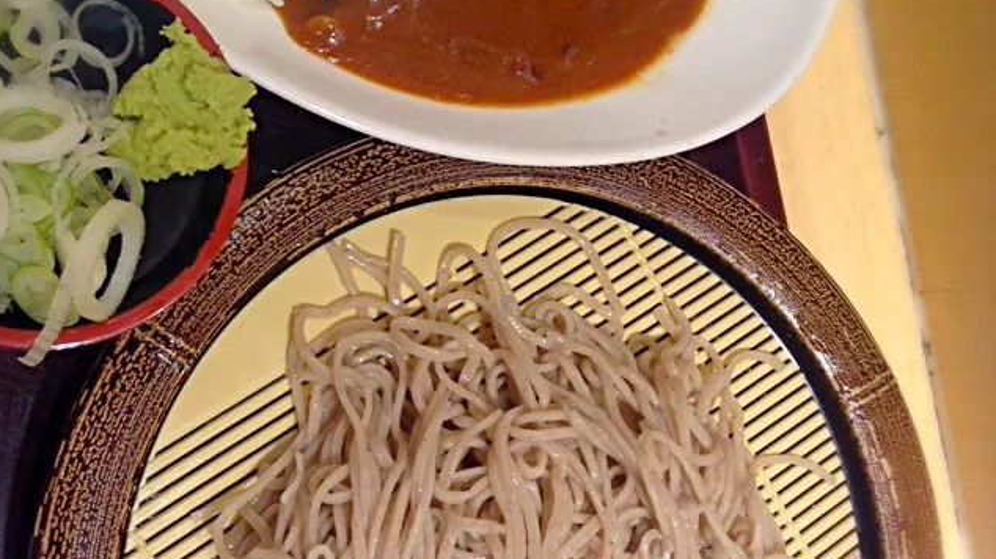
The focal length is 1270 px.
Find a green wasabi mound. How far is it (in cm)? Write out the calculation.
Location: (183, 112)
Endpoints: (148, 179), (211, 55)
Size in pixels = √((211 − 148)² + (179 − 55)²) = 139 px
Physical size ≈ 3.0 cm
Distance from the camera = focal length × physical size / size in pixels = 1270 × 3.0 / 139 = 27.4 cm
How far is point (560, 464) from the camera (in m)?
0.31
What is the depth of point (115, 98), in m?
0.28
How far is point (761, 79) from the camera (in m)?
0.33
